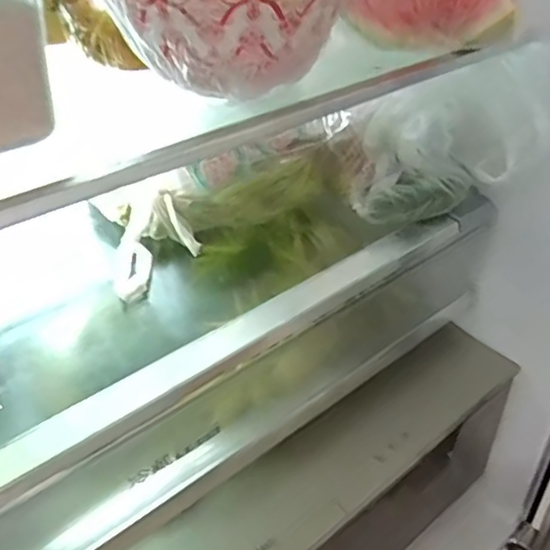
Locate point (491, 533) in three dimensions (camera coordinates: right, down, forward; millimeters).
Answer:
(308, 365, 853)

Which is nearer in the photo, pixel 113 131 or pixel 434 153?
pixel 113 131

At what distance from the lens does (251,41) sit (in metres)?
0.329

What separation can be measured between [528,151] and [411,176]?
4.25 inches

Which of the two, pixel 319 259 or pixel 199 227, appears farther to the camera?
pixel 319 259

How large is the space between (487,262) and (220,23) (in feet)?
1.621

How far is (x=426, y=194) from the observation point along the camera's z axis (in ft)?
1.802

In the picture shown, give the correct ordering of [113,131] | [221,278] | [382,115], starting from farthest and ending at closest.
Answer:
[221,278] → [382,115] → [113,131]

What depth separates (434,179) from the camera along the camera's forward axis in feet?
1.838

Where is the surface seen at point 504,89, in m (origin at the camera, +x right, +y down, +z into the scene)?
(0.210, -0.169, 0.522)

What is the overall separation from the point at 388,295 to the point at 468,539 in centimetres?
41.7

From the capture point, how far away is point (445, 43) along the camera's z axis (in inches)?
17.61

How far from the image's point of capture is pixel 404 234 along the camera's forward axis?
1.851 feet

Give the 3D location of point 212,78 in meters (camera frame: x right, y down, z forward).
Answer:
(-0.038, -0.120, 0.349)

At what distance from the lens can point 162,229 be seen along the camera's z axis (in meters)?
0.544

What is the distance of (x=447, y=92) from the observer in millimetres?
542

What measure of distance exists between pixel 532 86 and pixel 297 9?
28.1 centimetres

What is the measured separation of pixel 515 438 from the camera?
29.60 inches

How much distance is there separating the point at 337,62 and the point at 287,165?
11.0 cm

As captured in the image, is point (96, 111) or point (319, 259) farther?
point (319, 259)

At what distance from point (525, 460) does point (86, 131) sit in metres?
0.661

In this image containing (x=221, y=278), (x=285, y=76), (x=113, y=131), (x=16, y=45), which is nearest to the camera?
(x=16, y=45)

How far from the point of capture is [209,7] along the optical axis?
1.010 ft
